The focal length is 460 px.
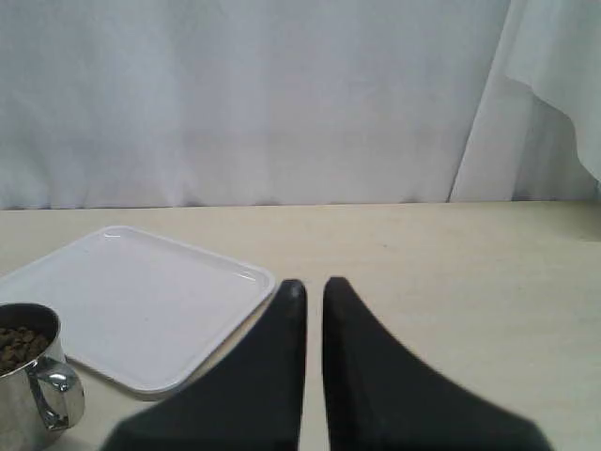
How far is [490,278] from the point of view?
55.1 centimetres

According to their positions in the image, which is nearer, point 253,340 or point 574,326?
point 253,340

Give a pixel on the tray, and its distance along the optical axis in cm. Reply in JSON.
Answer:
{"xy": [141, 302], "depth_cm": 48.7}

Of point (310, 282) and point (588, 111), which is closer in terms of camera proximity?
point (310, 282)

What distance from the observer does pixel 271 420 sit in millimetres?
56

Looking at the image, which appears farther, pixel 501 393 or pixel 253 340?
pixel 501 393

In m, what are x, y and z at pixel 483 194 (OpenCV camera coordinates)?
(0.294, -0.019, 0.746)

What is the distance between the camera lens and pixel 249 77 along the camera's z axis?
0.63 metres

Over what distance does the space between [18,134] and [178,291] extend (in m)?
0.34

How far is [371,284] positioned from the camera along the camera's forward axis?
0.53 meters

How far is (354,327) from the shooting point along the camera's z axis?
9.0cm

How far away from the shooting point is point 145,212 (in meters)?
0.69

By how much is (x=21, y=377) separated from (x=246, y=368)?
28.4cm

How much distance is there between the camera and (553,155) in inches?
28.55

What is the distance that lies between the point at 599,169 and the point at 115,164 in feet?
2.15

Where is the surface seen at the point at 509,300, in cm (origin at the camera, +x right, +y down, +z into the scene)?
(23.1, 10.2, 51.3)

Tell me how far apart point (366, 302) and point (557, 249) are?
299mm

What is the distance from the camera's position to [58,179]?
674 millimetres
